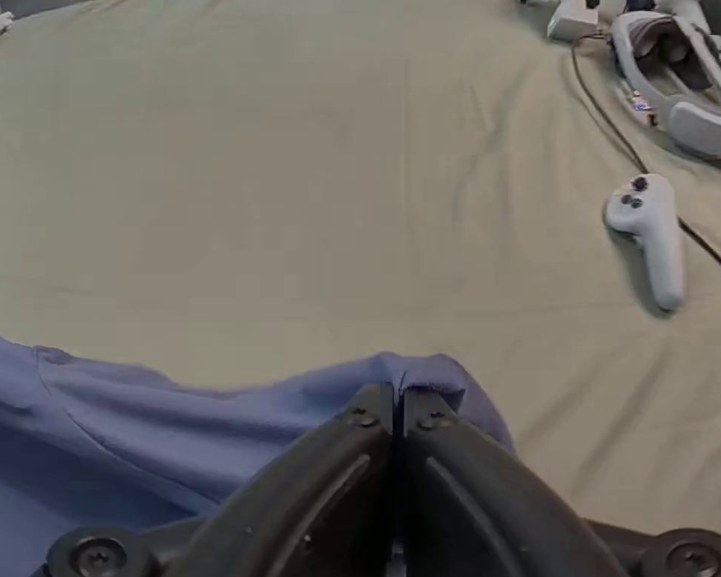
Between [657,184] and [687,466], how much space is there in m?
0.238

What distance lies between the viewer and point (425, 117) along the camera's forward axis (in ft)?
1.410

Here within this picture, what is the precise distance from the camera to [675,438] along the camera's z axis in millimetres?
239

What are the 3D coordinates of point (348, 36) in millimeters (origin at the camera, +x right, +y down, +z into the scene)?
(-24, -364, 545)

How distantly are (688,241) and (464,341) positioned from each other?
0.825ft

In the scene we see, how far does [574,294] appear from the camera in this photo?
0.307 m

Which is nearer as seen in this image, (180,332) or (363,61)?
(180,332)

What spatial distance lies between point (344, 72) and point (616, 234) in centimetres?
37.2

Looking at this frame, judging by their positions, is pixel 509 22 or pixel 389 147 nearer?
pixel 389 147

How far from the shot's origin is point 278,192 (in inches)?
14.80

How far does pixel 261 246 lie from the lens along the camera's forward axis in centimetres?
34.4

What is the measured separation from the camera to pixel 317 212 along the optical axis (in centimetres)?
36.1

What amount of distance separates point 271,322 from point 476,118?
1.013 feet

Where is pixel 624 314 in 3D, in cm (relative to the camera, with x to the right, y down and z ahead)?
(20.6, 2.9, 29.5)

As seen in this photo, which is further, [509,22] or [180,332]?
[509,22]

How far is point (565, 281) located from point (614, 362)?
0.077 metres

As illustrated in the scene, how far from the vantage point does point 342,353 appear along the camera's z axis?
0.294 metres

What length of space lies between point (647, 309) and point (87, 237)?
1.639 ft

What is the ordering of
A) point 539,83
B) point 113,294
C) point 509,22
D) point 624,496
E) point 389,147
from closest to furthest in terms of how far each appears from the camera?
point 624,496, point 113,294, point 389,147, point 539,83, point 509,22

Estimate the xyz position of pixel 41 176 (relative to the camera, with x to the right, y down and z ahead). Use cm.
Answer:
(-38.2, -11.0, 40.3)

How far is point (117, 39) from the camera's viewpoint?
23.61 inches

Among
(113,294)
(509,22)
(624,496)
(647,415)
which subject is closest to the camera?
(624,496)

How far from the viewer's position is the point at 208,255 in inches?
13.38
